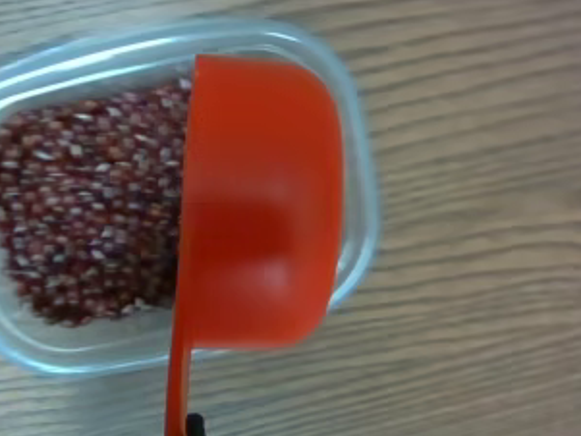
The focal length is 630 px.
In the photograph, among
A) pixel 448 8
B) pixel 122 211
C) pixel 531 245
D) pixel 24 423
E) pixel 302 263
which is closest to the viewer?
pixel 302 263

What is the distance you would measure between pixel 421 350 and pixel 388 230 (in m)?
0.066

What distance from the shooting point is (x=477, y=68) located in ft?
1.074

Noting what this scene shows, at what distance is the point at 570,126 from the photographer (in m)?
0.343

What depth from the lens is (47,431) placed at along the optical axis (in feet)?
0.951

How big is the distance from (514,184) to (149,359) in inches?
8.20

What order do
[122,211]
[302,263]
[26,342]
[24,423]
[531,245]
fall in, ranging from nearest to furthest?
[302,263], [26,342], [122,211], [24,423], [531,245]

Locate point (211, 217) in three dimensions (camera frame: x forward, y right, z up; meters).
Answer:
(0.105, -0.013, 0.000)

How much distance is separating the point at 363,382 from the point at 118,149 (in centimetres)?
17.4

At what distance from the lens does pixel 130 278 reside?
25.8 cm

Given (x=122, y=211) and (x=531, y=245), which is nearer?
(x=122, y=211)

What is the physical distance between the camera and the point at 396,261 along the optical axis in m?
0.326

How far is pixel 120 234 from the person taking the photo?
25.5 cm

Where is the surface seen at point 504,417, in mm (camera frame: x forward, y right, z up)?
(350, 114, -108)

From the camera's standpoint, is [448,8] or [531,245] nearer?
[448,8]

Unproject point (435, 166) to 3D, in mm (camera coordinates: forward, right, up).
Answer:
(327, 70, 25)

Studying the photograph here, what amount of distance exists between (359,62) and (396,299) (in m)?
0.119

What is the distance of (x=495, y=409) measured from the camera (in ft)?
1.142

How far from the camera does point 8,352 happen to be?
8.35 inches

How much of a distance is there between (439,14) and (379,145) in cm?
6.8

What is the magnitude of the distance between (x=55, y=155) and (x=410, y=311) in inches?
7.56

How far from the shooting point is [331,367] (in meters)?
0.323

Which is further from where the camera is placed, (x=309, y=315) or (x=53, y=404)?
(x=53, y=404)
